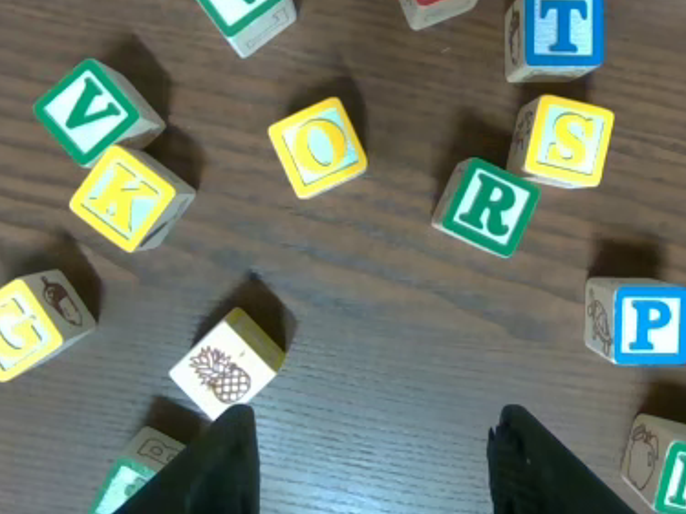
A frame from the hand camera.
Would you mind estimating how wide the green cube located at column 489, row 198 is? Roughly 3.3 cm.
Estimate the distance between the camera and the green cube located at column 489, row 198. Roughly 22.5 cm.
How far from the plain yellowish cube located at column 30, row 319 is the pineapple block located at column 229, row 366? Roughly 7.7 cm.
